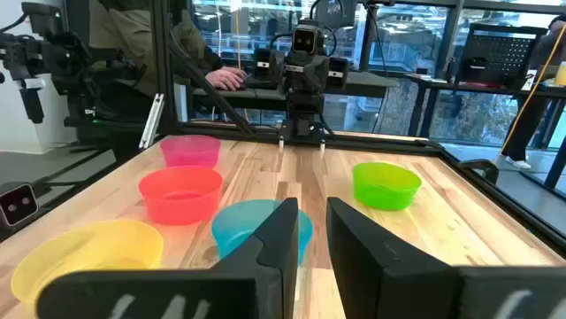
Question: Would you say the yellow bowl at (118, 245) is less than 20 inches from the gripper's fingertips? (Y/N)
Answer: Y

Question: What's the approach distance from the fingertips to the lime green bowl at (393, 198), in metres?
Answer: 0.322

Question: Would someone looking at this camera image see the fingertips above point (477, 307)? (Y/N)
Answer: Y

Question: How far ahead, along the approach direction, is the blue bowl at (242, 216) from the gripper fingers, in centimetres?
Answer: 23.8

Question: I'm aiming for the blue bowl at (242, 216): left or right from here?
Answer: left

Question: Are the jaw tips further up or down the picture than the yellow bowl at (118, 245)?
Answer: up

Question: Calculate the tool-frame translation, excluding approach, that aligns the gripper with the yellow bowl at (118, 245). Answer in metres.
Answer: left by 0.205, down by 0.149

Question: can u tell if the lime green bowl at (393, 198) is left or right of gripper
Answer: right

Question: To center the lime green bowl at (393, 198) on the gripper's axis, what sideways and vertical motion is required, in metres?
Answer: right by 0.161, down by 0.166

